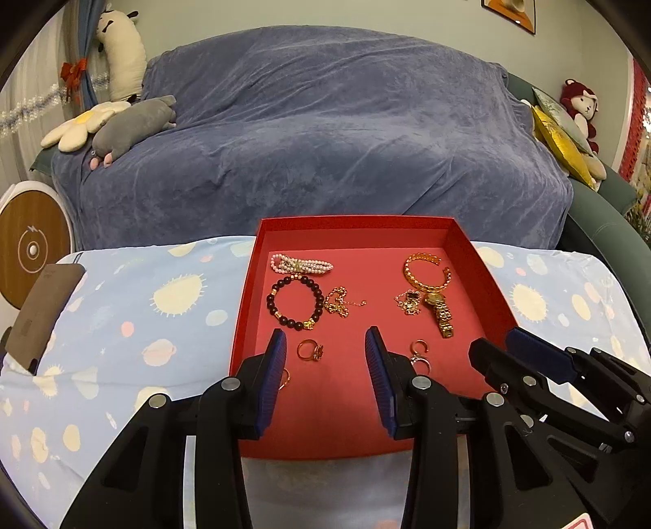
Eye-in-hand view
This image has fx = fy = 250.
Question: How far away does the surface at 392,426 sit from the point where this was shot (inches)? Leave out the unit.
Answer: 2.6

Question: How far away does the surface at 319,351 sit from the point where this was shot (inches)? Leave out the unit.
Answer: 8.5

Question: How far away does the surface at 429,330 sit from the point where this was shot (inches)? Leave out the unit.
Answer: 9.3

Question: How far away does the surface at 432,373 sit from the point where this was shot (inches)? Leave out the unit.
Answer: 8.0

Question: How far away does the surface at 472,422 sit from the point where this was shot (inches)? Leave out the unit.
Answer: 2.4

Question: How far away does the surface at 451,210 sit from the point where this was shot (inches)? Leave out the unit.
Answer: 28.3

